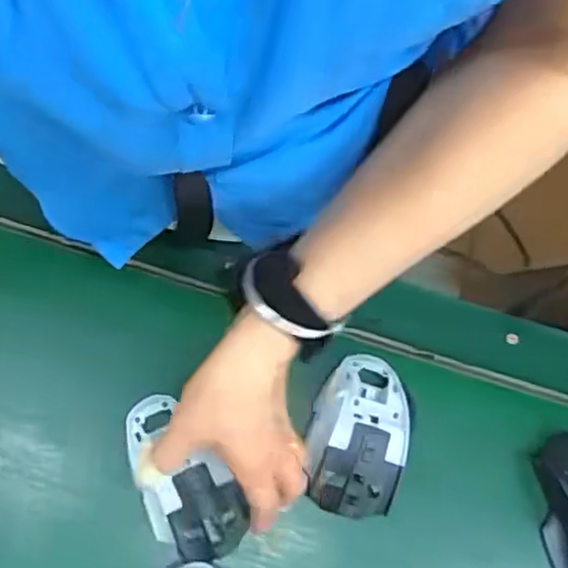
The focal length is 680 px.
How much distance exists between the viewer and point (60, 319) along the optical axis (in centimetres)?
54.6

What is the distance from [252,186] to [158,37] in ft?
0.602

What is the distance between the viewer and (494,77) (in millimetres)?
336

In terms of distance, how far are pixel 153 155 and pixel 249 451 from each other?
18.6cm

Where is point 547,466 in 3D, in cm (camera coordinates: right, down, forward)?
(18.1, 13.1, 52.6)

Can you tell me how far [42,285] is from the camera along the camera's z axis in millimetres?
543

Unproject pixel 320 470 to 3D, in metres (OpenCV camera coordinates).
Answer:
(0.022, 0.130, 0.484)

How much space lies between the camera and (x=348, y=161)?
0.393m

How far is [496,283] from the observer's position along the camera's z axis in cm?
103.0

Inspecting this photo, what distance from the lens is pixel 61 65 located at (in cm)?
22.5

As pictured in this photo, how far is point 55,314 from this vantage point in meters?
0.546

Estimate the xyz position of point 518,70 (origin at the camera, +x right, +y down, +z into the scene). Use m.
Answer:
(0.099, -0.093, 0.327)

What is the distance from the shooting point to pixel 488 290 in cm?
103.4

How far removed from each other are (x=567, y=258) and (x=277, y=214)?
681 mm

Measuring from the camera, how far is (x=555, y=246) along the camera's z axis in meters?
1.011
